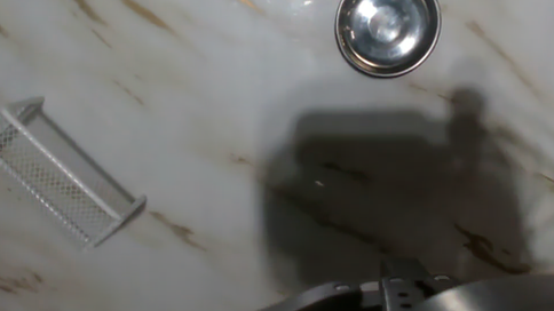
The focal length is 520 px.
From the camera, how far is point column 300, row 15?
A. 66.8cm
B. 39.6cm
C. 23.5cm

B

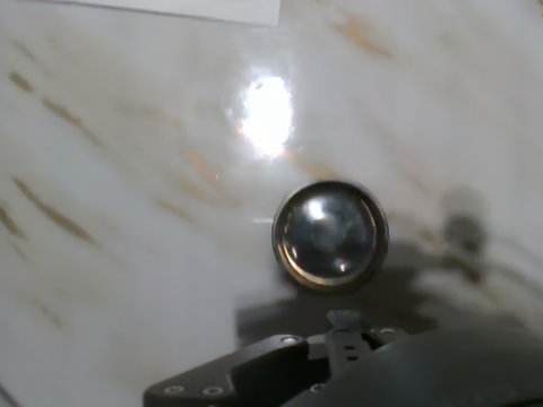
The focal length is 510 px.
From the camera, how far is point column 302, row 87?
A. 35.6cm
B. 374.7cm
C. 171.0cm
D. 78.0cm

A

